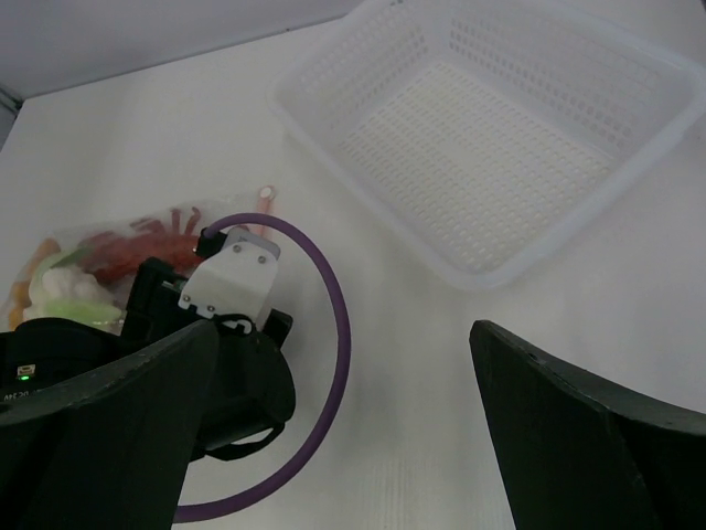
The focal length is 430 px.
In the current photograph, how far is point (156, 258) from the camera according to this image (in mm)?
352

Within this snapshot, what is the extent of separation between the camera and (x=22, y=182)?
2.412 feet

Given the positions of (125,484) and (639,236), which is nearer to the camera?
(125,484)

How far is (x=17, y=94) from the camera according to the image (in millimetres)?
874

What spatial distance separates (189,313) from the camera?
314 millimetres

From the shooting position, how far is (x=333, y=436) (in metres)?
0.40

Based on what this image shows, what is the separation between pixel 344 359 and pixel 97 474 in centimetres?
34.5

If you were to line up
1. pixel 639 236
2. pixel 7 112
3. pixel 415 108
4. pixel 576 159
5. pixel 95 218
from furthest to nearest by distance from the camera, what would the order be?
pixel 7 112 → pixel 95 218 → pixel 415 108 → pixel 576 159 → pixel 639 236

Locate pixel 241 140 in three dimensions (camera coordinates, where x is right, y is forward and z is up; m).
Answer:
(-0.158, 0.610, 0.181)

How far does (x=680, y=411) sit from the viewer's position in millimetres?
76

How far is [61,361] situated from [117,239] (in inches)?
15.76

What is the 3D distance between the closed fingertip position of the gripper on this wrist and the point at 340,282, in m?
0.32

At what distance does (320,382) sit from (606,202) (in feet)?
0.96

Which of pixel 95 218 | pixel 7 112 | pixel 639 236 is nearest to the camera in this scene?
pixel 639 236

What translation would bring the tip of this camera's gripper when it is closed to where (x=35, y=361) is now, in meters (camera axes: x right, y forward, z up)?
(-0.153, 0.062, -0.026)

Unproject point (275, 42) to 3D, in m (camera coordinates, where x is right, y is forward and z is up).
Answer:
(-0.124, 0.683, 0.360)

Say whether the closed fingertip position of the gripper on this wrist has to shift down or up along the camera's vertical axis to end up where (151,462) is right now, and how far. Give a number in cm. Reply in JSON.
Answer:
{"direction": "down", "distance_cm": 2.6}

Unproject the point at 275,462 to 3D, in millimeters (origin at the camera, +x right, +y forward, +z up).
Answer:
(-74, 408, -183)

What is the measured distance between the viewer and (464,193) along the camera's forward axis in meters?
0.46

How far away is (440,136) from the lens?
19.74 inches

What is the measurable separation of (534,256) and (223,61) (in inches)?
24.40

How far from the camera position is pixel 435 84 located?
1.760 ft

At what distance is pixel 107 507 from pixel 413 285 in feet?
1.22

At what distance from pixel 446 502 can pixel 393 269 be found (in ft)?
0.72

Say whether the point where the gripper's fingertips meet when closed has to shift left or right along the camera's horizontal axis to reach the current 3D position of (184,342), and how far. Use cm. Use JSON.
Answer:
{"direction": "left", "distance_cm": 4.4}

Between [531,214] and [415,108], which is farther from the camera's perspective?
[415,108]
